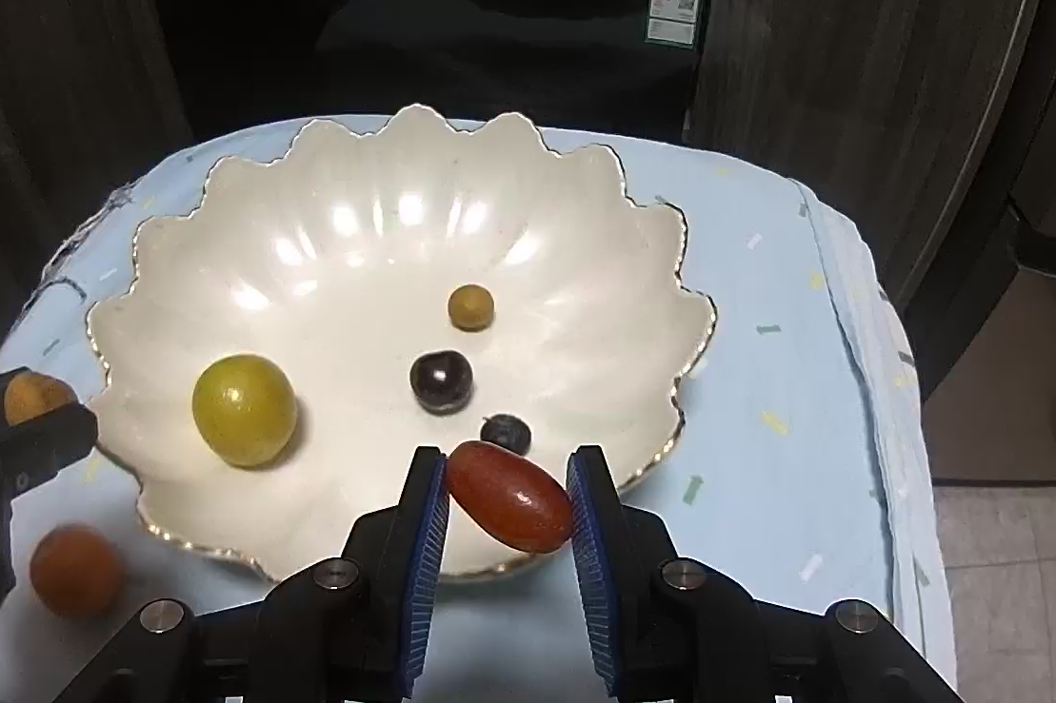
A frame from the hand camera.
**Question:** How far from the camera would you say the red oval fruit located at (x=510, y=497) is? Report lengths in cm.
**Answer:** 10.5cm.

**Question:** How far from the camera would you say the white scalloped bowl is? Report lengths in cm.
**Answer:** 33.0cm.

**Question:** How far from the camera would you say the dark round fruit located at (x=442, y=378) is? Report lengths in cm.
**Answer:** 25.5cm.

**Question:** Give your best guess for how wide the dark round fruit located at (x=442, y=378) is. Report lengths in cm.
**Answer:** 2.7cm.

